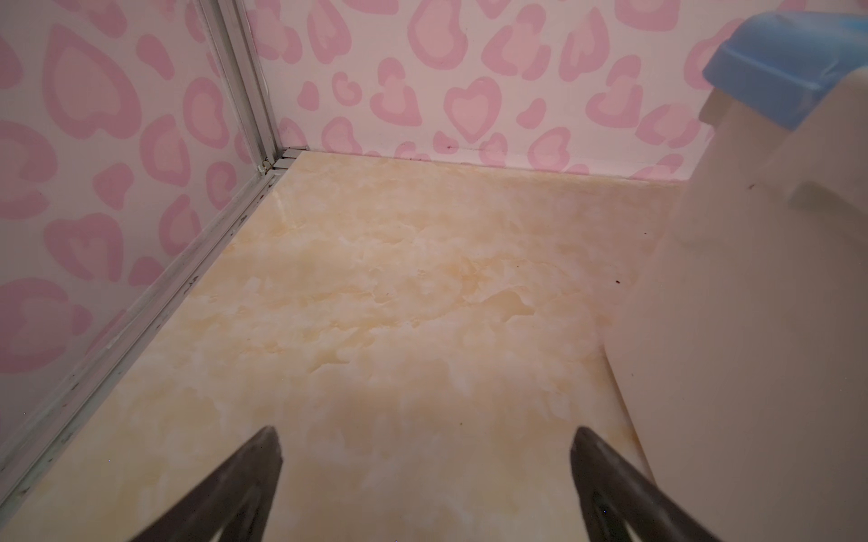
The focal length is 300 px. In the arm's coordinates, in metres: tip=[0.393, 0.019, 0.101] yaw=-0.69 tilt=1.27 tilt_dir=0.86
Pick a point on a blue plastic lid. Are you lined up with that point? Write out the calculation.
Blue plastic lid: pixel (773, 76)
Where the gripper would land, going straight down: (413, 512)
Gap right in the picture ≈ 0.112 m
Gap up in the picture ≈ 0.077 m
Picture right, in the arm's axes = (cos(yaw), sin(yaw)) = (cos(-0.69), sin(-0.69)) = (0.771, -0.637)
Picture up, in the arm's axes = (-sin(yaw), cos(yaw)) = (0.637, 0.771)
Move = gap right × picture right + gap up × picture up = 0.112 × (0.771, -0.637) + 0.077 × (0.637, 0.771) = (0.135, -0.012) m
Goal = tip + move = (0.393, 0.019) + (0.135, -0.012) = (0.528, 0.007) m
Length of the move = √(0.135² + (-0.012)²) = 0.136 m
Lined up (within 0.02 m)? 0.136 ≥ 0.02, so no
